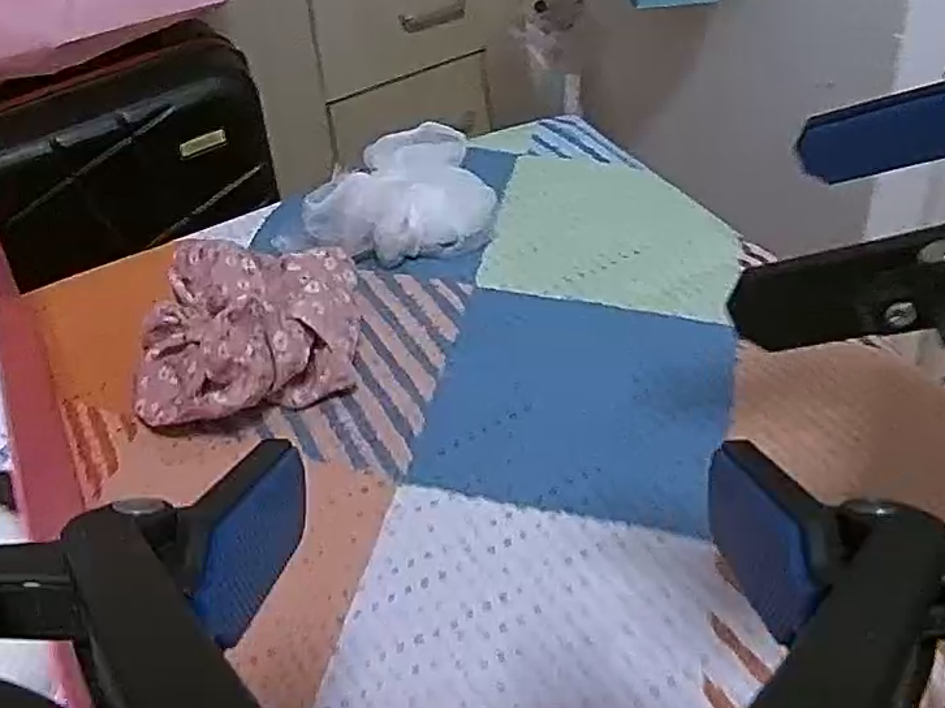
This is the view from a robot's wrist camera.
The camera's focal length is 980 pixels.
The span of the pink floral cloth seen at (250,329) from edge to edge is 9.3 cm.
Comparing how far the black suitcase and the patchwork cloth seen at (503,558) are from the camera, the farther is the black suitcase.
